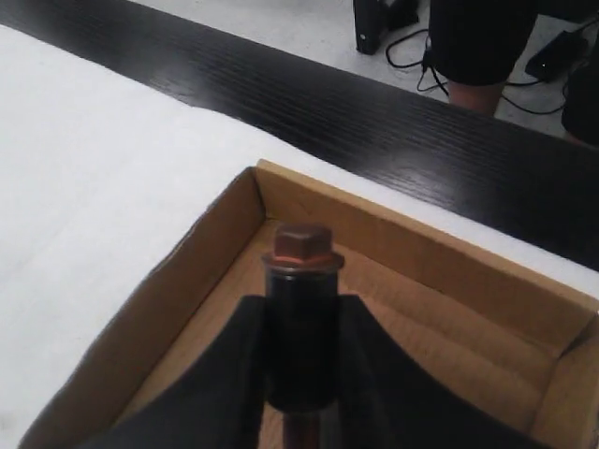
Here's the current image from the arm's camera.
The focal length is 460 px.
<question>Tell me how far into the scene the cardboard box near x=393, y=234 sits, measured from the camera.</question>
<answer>Roughly 18.9 cm</answer>
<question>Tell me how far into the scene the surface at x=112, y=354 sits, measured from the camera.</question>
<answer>Roughly 18.8 cm</answer>
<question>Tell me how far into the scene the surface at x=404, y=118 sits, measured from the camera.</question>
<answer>Roughly 26.8 cm</answer>
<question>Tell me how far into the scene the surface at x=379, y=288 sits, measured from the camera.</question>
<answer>Roughly 21.1 cm</answer>
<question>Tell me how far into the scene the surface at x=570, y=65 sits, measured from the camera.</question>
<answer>Roughly 122.5 cm</answer>
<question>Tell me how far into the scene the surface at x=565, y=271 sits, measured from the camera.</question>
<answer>Roughly 20.2 cm</answer>
